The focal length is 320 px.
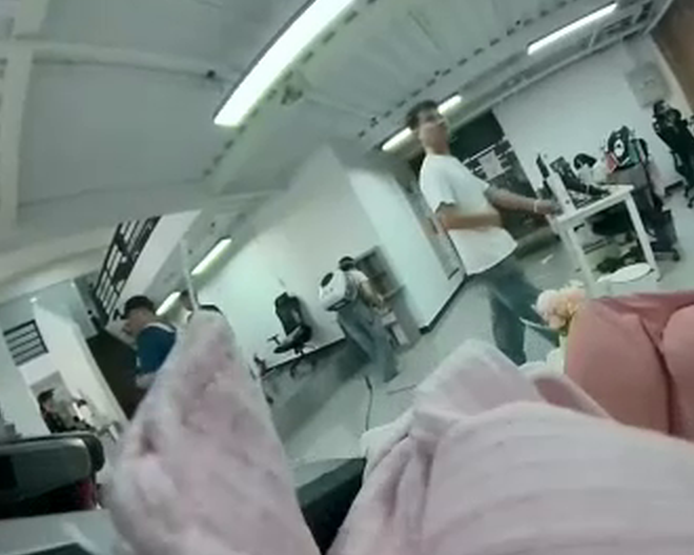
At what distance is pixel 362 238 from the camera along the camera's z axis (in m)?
4.328

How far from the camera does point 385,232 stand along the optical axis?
438.3 centimetres

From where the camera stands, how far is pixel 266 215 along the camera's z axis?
519.5 cm

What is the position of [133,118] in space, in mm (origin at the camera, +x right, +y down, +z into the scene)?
(-1687, -1251, 2200)

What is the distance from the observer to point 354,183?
14.203ft

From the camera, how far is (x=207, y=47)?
77.85 inches

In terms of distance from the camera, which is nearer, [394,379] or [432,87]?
[394,379]

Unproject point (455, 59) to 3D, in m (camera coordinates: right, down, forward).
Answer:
(1.341, -2.913, 3.654)

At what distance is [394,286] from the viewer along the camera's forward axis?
417.6cm

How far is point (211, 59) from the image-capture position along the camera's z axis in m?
2.109

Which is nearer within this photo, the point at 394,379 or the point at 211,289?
the point at 394,379

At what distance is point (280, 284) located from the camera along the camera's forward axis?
5.353m

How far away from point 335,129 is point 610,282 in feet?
13.472

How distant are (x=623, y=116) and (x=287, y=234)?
5890 mm

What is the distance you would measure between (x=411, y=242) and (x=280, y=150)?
233.2cm

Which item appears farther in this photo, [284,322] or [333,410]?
[284,322]

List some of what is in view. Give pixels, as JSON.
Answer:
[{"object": "cloth", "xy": [638, 539]}]

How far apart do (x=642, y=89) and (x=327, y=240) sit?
18.795ft
